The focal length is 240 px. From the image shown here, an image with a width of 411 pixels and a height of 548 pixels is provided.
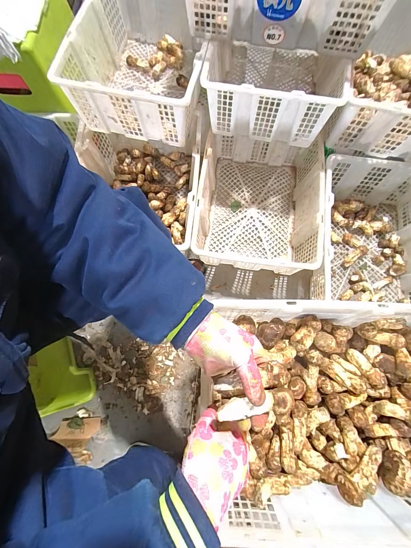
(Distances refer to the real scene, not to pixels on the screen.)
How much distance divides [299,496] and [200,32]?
3.423ft

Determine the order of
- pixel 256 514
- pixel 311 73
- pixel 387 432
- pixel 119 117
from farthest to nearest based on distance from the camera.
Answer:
1. pixel 311 73
2. pixel 119 117
3. pixel 387 432
4. pixel 256 514

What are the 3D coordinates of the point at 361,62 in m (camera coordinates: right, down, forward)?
(0.492, -0.666, 0.757)

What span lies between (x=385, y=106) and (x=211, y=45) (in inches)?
18.09

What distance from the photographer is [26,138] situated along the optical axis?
0.199 m

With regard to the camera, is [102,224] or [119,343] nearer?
[102,224]

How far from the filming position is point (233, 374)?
0.957 ft

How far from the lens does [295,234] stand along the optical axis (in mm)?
794

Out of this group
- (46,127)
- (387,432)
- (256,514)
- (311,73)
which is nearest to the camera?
(46,127)

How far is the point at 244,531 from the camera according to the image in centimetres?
35.0

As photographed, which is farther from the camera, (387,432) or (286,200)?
(286,200)

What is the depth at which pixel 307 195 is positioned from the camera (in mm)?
777

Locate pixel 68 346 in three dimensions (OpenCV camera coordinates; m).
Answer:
(-0.360, 0.190, 0.634)

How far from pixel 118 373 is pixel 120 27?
1134mm

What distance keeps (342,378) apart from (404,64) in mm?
893

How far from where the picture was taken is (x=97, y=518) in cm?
22.9

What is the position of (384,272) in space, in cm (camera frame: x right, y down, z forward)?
(57.2, -0.4, 76.7)

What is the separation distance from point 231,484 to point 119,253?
0.905ft

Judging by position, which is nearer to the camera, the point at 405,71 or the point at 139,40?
the point at 405,71

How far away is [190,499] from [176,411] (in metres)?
0.482

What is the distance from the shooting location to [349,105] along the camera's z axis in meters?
0.584

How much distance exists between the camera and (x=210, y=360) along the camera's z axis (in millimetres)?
272

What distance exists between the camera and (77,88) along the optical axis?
0.586 metres
